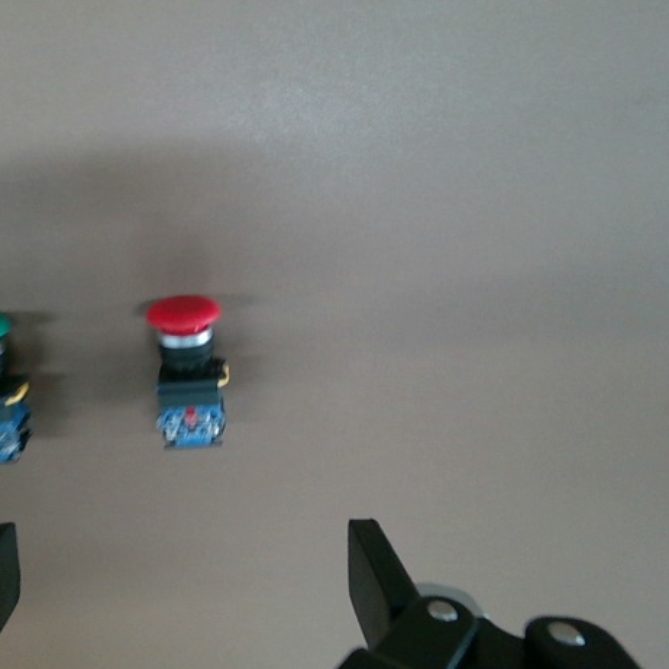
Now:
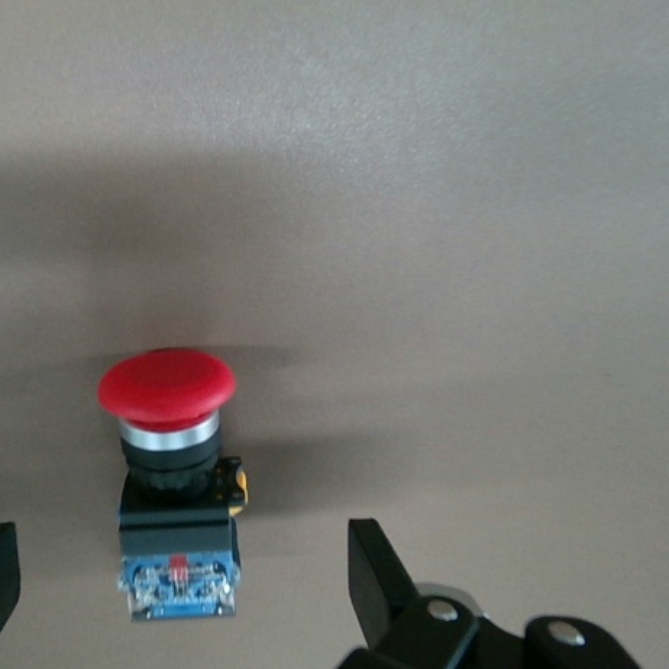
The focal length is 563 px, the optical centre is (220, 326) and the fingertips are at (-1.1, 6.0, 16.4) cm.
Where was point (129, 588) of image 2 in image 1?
[163, 429]
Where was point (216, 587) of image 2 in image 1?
[212, 427]
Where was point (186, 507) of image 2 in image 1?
[194, 380]
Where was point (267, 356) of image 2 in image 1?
[241, 299]
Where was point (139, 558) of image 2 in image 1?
[168, 410]
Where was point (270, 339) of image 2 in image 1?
[243, 289]
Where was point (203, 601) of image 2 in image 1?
[204, 436]
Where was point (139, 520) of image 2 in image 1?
[168, 387]
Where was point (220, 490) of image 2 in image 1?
[213, 373]
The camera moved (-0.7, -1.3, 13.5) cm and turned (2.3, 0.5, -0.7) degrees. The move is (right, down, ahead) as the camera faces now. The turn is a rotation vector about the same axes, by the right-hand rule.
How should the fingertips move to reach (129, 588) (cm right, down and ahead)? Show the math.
Same point in image 1: (163, 429)
Lens distortion: small
Without the rotation = (163, 429) rotated by (-2.3, -0.5, 0.7) degrees = (156, 452)
Disparity in y = 452 - 588 = -136 px
Pixels from centre = 452 - 326 = 126 px
Depth = (focal length * move down - pixels from centre * move ahead) / disparity = (563 * (-1.3) - 126 * 13.5) / (-136) = (-731.9 - 1701) / (-136) = -2432.9 / (-136) = 17.9 cm
Right of the camera = (x - centre x) * depth / focal length = (129 - 220) * 17.9 / 563 = -2.9 cm
Down from the camera = (y - centre y) * depth / focal length = (588 - 326) * 17.9 / 563 = 8.3 cm
From the fingertips = (right, down, depth) - fingertips = (-2.9, 8.3, 17.9) - (-1.1, 6.0, 16.4) = (-1.8, 2.3, 1.5) cm
Would the fingertips close on that exact spot? no
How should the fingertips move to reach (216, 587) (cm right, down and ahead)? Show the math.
Same point in image 1: (212, 427)
Lens distortion: small
Without the rotation = (212, 427) rotated by (-2.3, -0.5, 0.7) degrees = (206, 450)
Disparity in y = 450 - 587 = -137 px
Pixels from centre = 450 - 326 = 124 px
Depth = (focal length * move down - pixels from centre * move ahead) / disparity = (563 * (-1.3) - 124 * 13.5) / (-137) = (-731.9 - 1674) / (-137) = -2405.9 / (-137) = 17.6 cm
Right of the camera = (x - centre x) * depth / focal length = (216 - 220) * 17.6 / 563 = -0.1 cm
Down from the camera = (y - centre y) * depth / focal length = (587 - 326) * 17.6 / 563 = 8.2 cm
From the fingertips = (right, down, depth) - fingertips = (-0.1, 8.2, 17.6) - (-1.1, 6.0, 16.4) = (1.0, 2.2, 1.2) cm
Would the fingertips close on that exact spot? no
